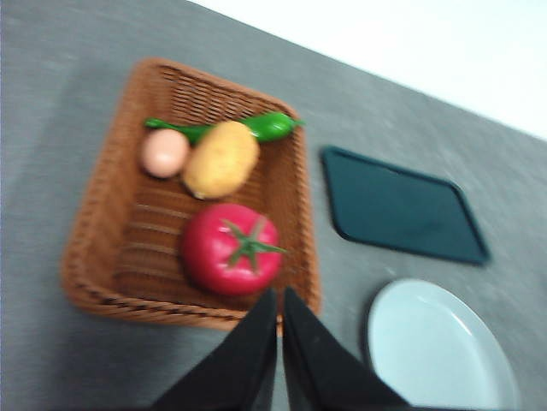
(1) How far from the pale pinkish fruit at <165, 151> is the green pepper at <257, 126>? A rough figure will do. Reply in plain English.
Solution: They're about 12 cm apart.
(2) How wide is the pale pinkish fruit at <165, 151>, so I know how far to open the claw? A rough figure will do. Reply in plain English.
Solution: Maybe 4 cm.
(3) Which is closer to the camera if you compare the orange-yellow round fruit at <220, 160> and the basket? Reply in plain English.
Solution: The closer one is the basket.
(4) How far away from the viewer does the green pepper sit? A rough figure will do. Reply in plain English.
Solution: 44 cm, roughly.
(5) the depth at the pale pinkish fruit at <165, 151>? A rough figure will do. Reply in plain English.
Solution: The depth is 37 cm.
